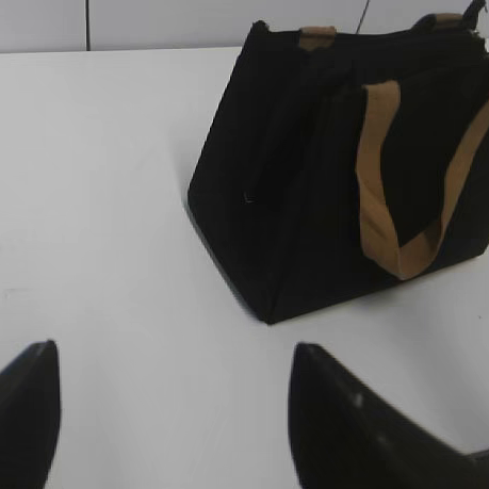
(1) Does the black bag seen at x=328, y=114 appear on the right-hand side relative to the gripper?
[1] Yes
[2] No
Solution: [1]
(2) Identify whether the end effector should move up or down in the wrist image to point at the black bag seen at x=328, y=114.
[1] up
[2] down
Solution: [1]
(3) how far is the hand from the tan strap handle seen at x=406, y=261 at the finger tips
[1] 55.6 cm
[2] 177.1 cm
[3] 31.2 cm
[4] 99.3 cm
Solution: [3]
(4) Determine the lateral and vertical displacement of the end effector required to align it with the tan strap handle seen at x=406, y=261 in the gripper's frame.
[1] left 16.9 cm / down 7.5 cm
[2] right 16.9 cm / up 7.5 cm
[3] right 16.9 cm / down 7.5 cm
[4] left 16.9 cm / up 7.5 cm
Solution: [3]
